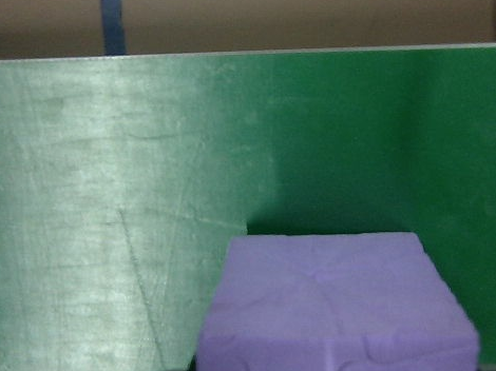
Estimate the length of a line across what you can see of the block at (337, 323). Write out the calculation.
Real span: about 6.3 cm
Edges: (204, 323), (472, 323)
Span in the image = 472 - 204 = 268 px
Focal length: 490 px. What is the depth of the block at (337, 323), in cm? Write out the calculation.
Distance = focal length * real span / span in the image = 490 * 6.3 / 268 = 11.5 cm
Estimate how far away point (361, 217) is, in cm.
16.0
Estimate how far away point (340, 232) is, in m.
0.161
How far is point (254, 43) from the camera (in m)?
0.217
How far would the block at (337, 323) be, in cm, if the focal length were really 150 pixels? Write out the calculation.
Distance = focal length * real span / span in the image = 150 * 6.3 / 268 = 3.5 cm
